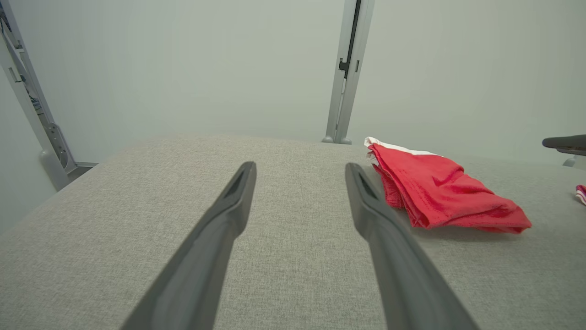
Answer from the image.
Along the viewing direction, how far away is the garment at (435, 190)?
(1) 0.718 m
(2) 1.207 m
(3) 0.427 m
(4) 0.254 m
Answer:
4
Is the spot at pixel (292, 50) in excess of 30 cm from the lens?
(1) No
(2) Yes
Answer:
2
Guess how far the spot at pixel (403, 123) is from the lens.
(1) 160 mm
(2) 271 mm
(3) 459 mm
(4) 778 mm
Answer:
4
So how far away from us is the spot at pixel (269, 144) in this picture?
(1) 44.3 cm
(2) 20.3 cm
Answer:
1
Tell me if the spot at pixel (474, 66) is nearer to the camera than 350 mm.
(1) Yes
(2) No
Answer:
2
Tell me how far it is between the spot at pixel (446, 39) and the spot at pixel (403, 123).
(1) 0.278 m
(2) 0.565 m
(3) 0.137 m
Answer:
1
